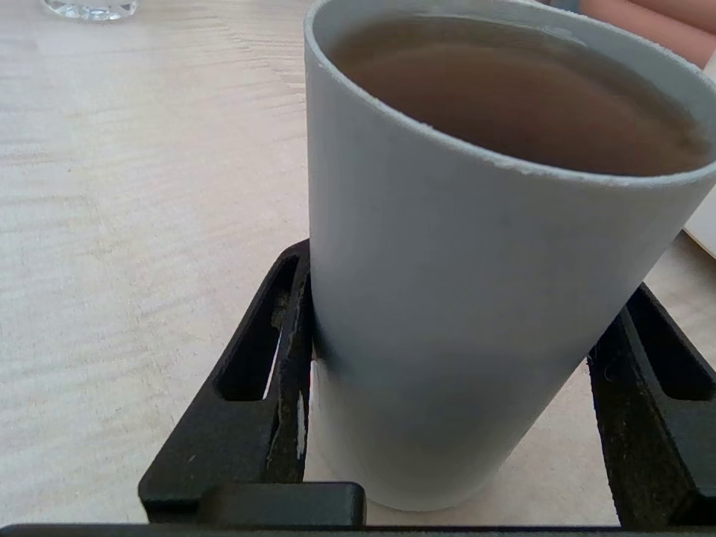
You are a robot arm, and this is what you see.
* **nearer to lens (pixel 118,250 / pixel 559,433):** pixel 559,433
* **nearer to lens (pixel 570,312 / pixel 432,510):** pixel 570,312
* **nearer to lens (pixel 659,489 / pixel 68,332):** pixel 659,489
* **pixel 390,267 depth (from camera):** 6.7 cm
